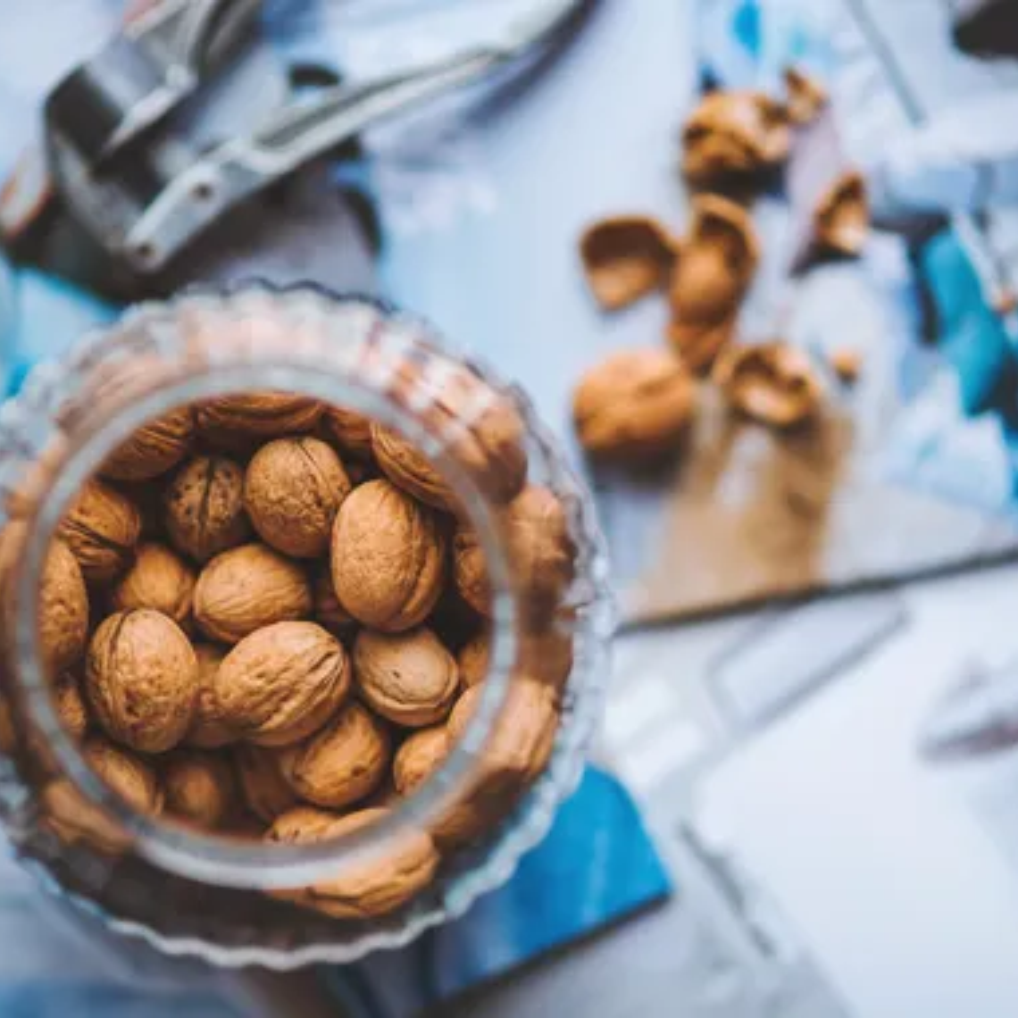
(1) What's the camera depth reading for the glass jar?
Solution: 549 mm
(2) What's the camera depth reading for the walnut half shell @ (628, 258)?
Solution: 703 mm
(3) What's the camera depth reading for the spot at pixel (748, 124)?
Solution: 692 mm
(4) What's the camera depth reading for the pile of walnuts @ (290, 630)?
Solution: 589 mm
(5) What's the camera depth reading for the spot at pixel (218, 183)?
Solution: 660 mm
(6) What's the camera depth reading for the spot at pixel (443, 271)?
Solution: 692 mm
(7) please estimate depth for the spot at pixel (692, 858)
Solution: 685 mm
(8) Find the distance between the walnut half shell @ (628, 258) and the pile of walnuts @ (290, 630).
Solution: 186 mm
